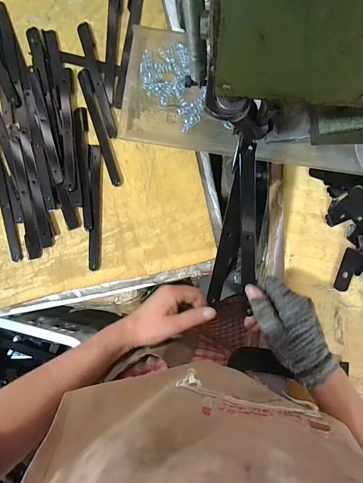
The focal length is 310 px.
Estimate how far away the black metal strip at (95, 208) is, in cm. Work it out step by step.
Opposite edges: (95, 145), (95, 270)
Physical size ~ 21.8 cm
Size in pixels = 270 - 145 = 125 px
Distance = focal length * physical size / size in pixels = 310 * 21.8 / 125 = 54.1 cm
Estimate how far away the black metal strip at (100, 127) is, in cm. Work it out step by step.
Opposite edges: (81, 70), (118, 186)
Physical size ~ 21.3 cm
Size in pixels = sqrt((118 - 81)**2 + (186 - 70)**2) = 122 px
Distance = focal length * physical size / size in pixels = 310 * 21.3 / 122 = 54.1 cm
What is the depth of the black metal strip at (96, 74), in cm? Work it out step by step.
Opposite edges: (81, 23), (111, 137)
Physical size ~ 21.0 cm
Size in pixels = sqrt((111 - 81)**2 + (137 - 23)**2) = 118 px
Distance = focal length * physical size / size in pixels = 310 * 21.0 / 118 = 55.2 cm
